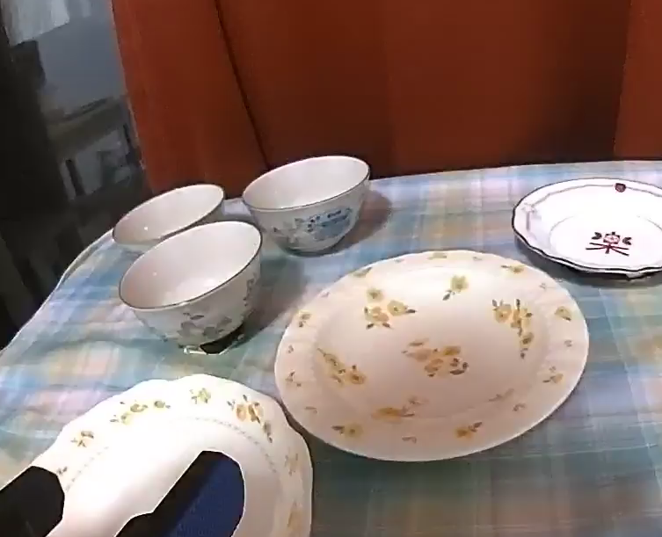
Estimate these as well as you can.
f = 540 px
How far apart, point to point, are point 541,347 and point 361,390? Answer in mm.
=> Around 118 mm.
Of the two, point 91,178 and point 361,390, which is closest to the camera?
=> It looks like point 361,390 is nearer.
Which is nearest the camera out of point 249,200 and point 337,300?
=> It's point 337,300.
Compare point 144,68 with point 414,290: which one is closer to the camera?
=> It looks like point 414,290 is nearer.
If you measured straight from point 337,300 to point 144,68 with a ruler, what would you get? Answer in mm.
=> Best guess: 457 mm.
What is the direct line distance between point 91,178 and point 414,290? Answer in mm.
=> Straight line: 2504 mm.
